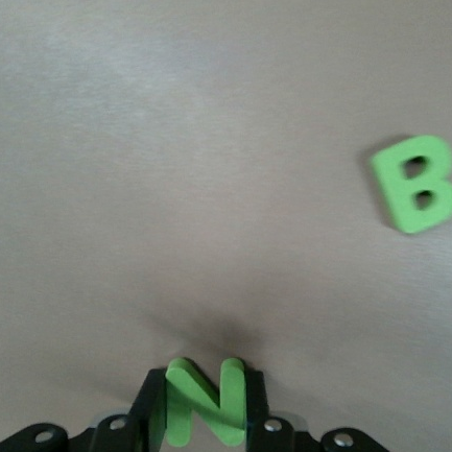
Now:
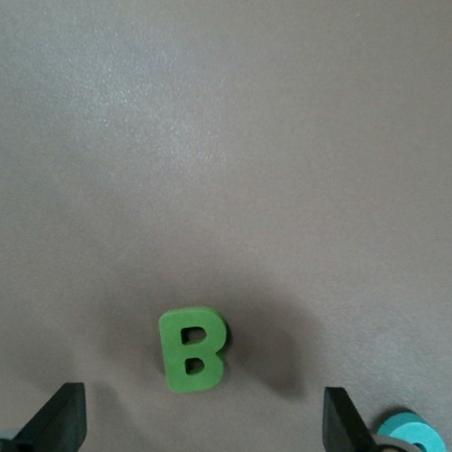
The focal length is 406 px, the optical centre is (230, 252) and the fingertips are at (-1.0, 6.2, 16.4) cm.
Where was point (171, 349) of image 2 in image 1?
[393, 188]
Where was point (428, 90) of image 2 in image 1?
out of view
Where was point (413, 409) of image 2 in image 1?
out of view
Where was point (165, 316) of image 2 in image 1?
[380, 155]
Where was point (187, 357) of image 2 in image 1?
[413, 192]
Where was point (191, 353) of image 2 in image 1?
[417, 186]
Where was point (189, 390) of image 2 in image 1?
[428, 225]
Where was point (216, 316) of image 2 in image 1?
[437, 140]
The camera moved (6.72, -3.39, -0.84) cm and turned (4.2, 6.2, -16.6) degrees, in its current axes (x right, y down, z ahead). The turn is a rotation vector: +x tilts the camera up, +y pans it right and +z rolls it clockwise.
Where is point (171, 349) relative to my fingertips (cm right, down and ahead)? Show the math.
In image 1: (393, 188)
Lens distortion: small
With the camera's turn undone = (393, 188) rotated by (-4.2, -6.2, 16.6) degrees = (350, 260)
Disparity in x = 350 − 171 = 179 px
Pixels from centre = 350 − 230 = 120 px
Depth = (focal length × move right − pixels from centre × move ahead) / disparity = (406 × 6.72 − 120 × (-0.84)) / 179 = (2728.32 − (-100.8)) / 179 = 2829.12 / 179 = 15.8 cm
Right of the camera = (x − centre x) × depth / focal length = (171 − 230) × 15.8 / 406 = -2.3 cm
Down from the camera = (y − centre y) × depth / focal length = (349 − 252) × 15.8 / 406 = 3.8 cm
Offset = (right, down, depth) − fingertips = (-2.3, 3.8, 15.8) − (-1.0, 6.2, 16.4) = (-1.3, -2.4, -0.6) cm
Between the fingers? no
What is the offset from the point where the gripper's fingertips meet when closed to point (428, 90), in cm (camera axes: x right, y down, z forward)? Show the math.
In image 1: out of view, so can't triangulate
Depth by eye ≈ 15.8 cm
Right of the camera = (x − centre x) × depth / focal length = (428 − 230) × 15.8 / 406 = 7.7 cm
Down from the camera = (y − centre y) × depth / focal length = (90 − 252) × 15.8 / 406 = -6.3 cm
Offset = (right, down, depth) − fingertips = (7.7, -6.3, 15.8) − (-1.0, 6.2, 16.4) = (8.7, -12.5, -0.6) cm
Between the fingers? no
